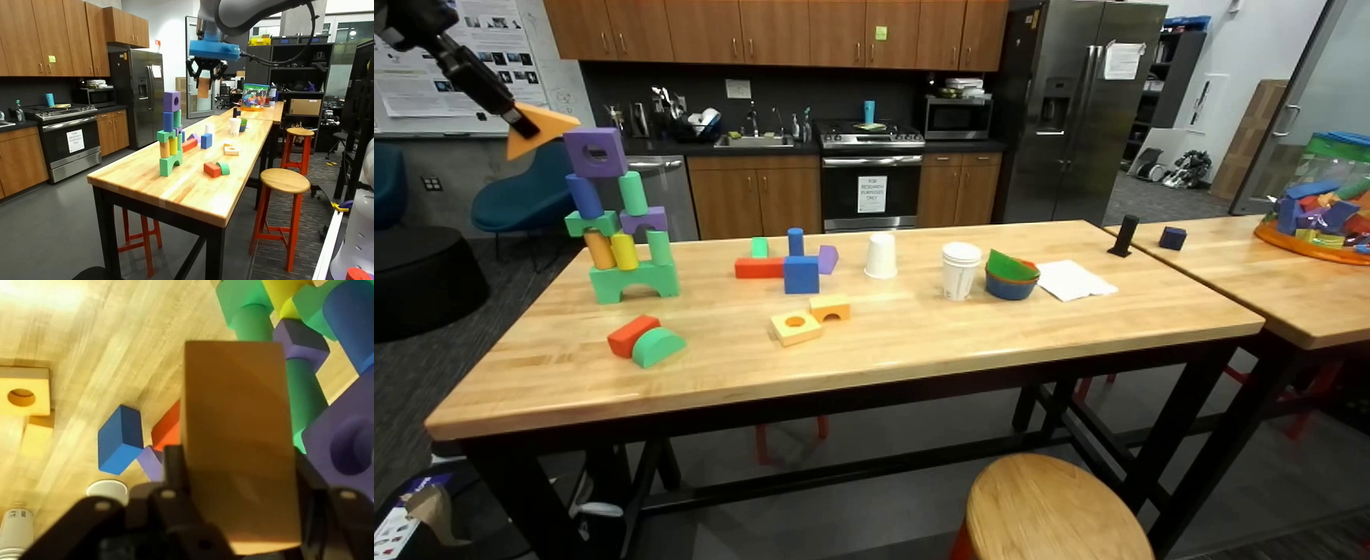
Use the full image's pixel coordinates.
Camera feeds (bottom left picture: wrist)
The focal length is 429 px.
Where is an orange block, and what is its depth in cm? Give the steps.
Position in the image: (235, 409)
Opposite edges: (226, 341), (249, 554)
Apparent size = √((249 - 226)² + (554 - 341)²) = 214 px
Physical size ≈ 7.9 cm
Depth = focal length × physical size / apparent size = 429 × 7.9 / 214 = 15.8 cm
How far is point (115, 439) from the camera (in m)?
0.63
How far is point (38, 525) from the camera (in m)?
0.92
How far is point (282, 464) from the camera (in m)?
0.15
